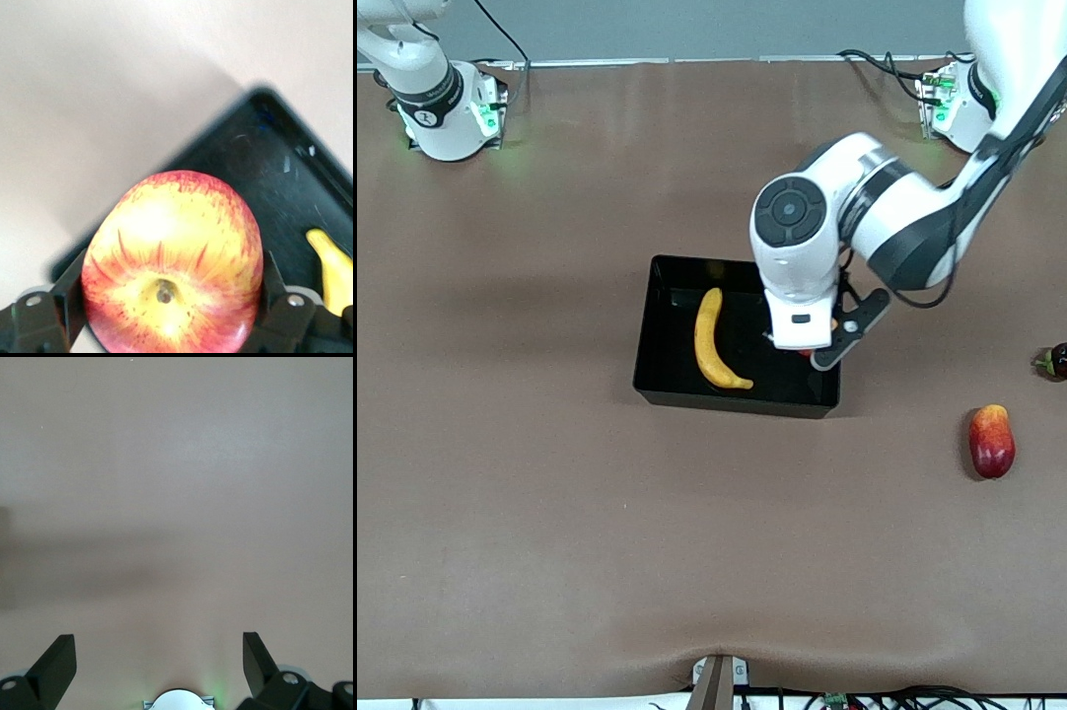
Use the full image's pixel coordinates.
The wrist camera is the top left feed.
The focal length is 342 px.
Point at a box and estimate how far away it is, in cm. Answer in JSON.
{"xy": [282, 158], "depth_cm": 33.0}
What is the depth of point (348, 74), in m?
0.312
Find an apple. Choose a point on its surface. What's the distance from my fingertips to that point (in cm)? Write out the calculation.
Where the fingertips would meet: pixel (175, 274), depth ≈ 16.4 cm
Apple: pixel (173, 261), depth ≈ 11.0 cm
Forward = object depth - fingertip depth = 11.0 - 16.4 = -5.4 cm
Right of the fingertips ≈ 0.3 cm
Down from the fingertips ≈ -2.5 cm
Total distance = √(forward² + right² + down²) = √((-5.4)² + 0.3² + (-2.5)²) = 6.0 cm
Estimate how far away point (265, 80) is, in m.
0.328
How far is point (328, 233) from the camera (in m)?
0.327
